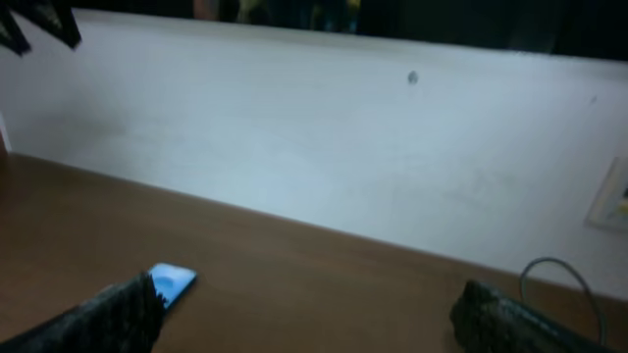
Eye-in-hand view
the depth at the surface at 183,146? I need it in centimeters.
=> Looks like 74.2 cm.
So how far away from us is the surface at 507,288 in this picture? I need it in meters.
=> That's 0.564 m.
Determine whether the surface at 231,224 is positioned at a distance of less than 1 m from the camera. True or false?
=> True
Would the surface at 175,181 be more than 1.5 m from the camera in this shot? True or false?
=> False
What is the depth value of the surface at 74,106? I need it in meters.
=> About 0.797 m from the camera.
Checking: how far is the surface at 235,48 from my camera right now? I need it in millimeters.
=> Close to 629 mm.
